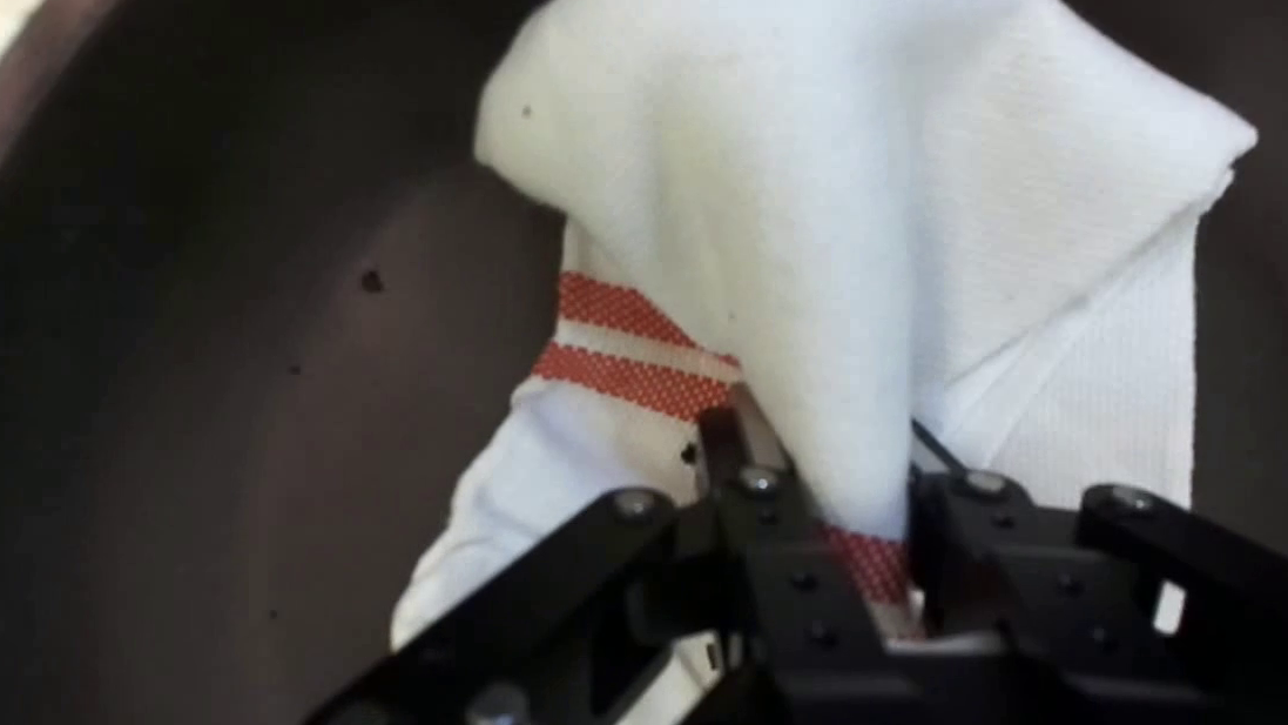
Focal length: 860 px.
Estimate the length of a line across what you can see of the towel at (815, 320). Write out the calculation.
Physical size ≈ 11.3 cm
Endpoints: (559, 277), (1193, 384)
Apparent size = √((1193 − 559)² + (384 − 277)²) = 643 px
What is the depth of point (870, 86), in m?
0.131
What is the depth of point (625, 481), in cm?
16.2
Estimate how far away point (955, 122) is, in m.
0.139
